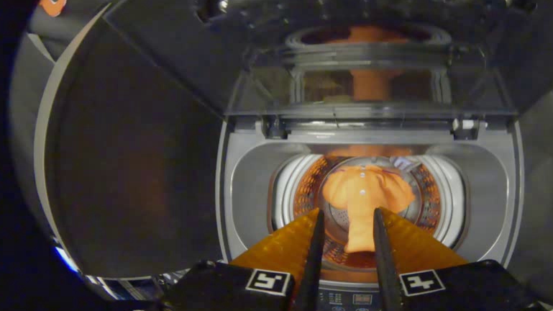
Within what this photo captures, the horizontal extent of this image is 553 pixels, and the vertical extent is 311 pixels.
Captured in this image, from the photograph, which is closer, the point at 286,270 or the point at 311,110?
the point at 286,270

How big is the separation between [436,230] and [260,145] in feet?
0.907

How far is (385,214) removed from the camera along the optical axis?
0.134 meters

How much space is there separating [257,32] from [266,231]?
289 millimetres

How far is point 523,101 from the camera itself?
0.399 feet

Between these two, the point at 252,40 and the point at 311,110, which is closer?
the point at 252,40

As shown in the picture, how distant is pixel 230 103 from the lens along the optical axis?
24.3cm

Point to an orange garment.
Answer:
(366, 191)

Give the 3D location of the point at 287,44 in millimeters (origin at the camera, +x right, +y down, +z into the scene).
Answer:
(3, -78, 130)

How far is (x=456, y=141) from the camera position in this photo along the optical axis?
0.629ft

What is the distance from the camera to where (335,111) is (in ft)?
0.724

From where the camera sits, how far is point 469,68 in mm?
107

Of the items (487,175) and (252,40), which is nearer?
(252,40)

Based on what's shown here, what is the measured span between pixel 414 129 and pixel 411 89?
0.257 ft

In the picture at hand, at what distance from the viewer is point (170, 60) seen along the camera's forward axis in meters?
0.177

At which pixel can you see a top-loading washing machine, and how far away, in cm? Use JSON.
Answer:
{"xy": [247, 183], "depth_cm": 30.9}

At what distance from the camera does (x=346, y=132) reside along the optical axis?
0.240 meters

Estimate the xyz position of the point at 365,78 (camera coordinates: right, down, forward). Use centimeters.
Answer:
(6.3, -6.4, 15.1)

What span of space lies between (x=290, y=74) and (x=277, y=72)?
10 mm
